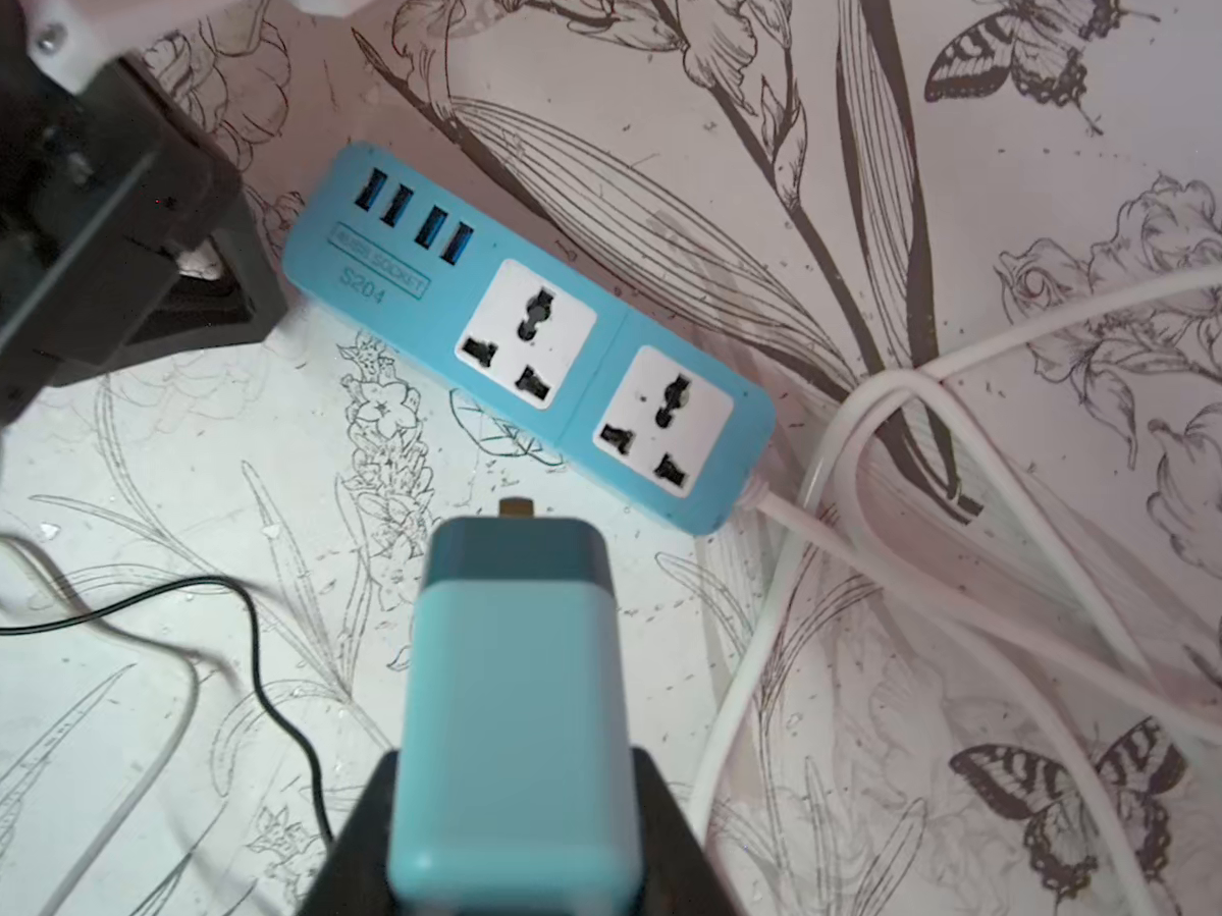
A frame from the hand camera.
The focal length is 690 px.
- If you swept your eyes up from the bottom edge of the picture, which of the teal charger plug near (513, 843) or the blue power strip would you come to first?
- The teal charger plug.
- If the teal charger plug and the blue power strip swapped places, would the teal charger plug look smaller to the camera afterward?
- Yes.
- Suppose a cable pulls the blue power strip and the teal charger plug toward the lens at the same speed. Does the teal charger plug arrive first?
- Yes.
